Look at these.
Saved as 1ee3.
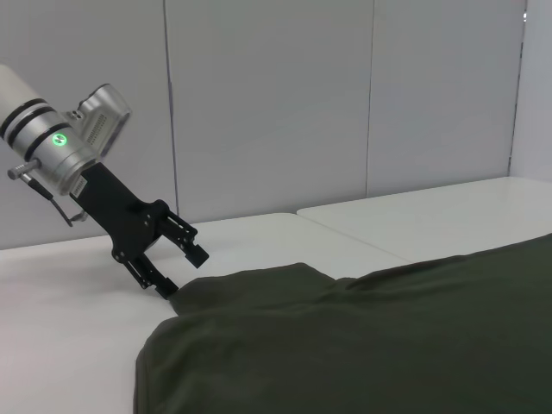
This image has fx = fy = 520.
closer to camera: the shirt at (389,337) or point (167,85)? the shirt at (389,337)
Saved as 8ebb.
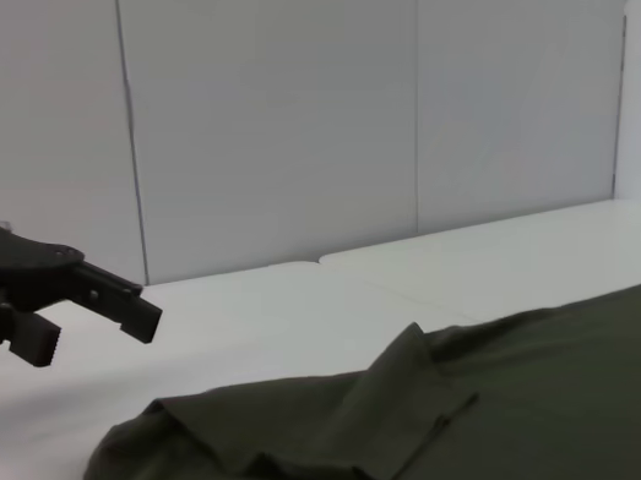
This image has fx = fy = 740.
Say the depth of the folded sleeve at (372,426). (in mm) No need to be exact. approximately 470 millimetres
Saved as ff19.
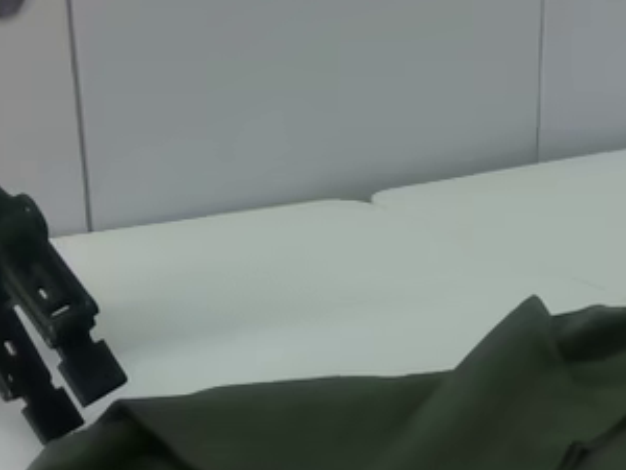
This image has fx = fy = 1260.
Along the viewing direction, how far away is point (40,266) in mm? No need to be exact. approximately 523 millimetres
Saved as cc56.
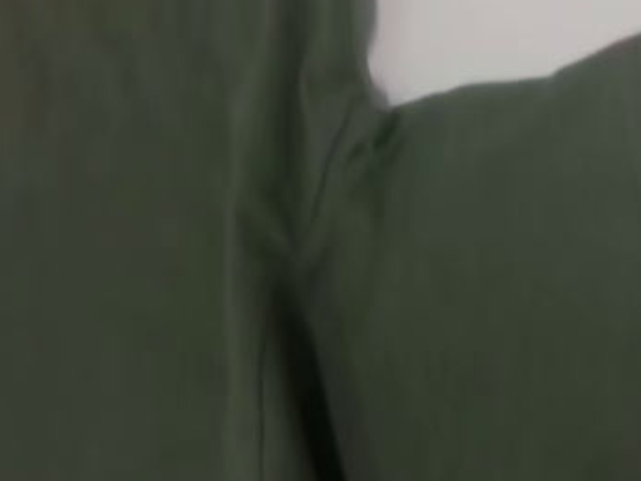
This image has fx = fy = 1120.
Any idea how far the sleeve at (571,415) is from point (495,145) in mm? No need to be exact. approximately 73 millimetres
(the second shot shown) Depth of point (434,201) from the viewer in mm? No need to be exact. approximately 1063 millimetres
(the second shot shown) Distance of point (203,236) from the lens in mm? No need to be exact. approximately 892 millimetres
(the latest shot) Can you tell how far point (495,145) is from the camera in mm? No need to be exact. approximately 283 millimetres
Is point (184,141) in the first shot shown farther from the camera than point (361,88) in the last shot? yes
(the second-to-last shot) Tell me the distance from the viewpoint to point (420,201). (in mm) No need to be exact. approximately 947 millimetres
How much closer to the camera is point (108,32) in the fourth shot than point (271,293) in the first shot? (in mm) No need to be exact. 206 millimetres
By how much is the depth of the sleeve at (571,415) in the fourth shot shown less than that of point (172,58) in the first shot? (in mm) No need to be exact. 563 millimetres
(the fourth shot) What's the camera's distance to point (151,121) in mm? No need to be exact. approximately 345 millimetres
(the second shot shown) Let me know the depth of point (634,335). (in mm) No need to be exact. approximately 614 millimetres
